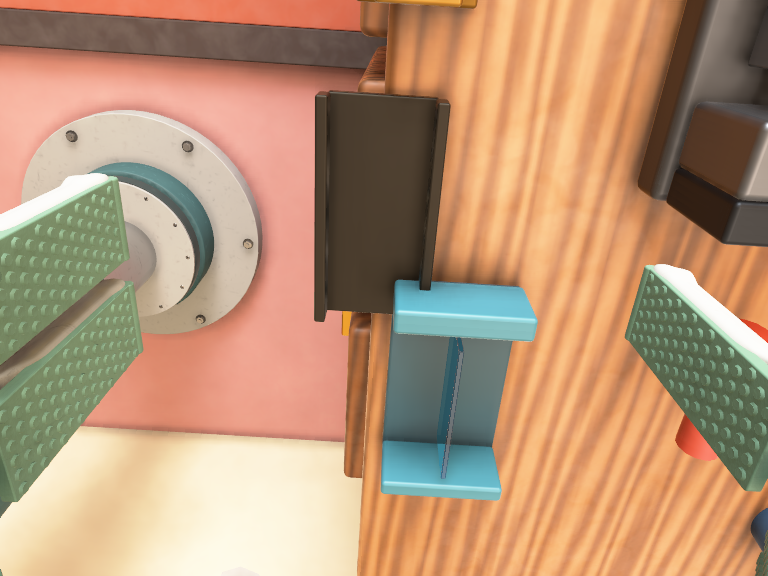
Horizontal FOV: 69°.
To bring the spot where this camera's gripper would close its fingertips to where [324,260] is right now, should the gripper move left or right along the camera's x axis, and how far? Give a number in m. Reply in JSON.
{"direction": "left", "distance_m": 0.052}

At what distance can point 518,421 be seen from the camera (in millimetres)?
600

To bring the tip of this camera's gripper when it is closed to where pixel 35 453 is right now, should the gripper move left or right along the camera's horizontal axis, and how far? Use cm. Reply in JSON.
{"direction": "left", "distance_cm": 8.4}

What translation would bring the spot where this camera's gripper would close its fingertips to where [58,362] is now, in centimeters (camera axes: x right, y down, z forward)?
(-8.3, 1.9, -3.5)

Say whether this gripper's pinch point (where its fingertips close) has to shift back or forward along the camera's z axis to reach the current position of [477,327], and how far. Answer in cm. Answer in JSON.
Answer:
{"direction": "forward", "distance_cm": 28.6}

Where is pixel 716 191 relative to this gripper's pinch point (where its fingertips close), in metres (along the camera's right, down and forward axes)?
(0.226, -0.066, 0.202)

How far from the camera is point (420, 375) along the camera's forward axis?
1.841 feet

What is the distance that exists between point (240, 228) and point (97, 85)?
430mm

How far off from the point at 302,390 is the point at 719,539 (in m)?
1.108

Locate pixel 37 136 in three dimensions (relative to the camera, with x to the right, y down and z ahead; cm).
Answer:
(-79.4, -34.7, 127.1)

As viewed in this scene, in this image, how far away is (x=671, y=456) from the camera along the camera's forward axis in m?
0.618

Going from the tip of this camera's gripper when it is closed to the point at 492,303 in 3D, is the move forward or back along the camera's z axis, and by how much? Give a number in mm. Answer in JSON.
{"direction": "forward", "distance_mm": 303}

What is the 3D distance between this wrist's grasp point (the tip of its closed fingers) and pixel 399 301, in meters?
0.297

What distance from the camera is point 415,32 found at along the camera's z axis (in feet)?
1.413

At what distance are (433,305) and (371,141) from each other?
14.6 cm

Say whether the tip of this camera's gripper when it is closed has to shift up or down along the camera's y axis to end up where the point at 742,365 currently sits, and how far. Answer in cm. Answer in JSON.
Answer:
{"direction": "down", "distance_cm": 1.8}

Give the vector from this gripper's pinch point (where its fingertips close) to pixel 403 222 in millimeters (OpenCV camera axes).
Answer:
(17, -58, 313)

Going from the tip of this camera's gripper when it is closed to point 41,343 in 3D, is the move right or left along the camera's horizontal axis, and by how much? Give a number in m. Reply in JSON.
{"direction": "left", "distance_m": 0.087}

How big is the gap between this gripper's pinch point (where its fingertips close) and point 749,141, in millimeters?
297

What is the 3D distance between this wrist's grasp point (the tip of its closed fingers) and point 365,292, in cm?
34.6
